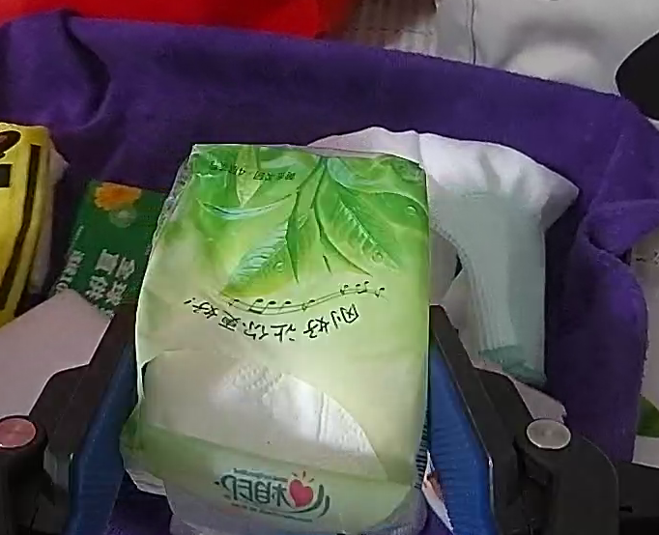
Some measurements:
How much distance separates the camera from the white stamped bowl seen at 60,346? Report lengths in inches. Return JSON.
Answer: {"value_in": null}
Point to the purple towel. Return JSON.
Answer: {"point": [588, 129]}
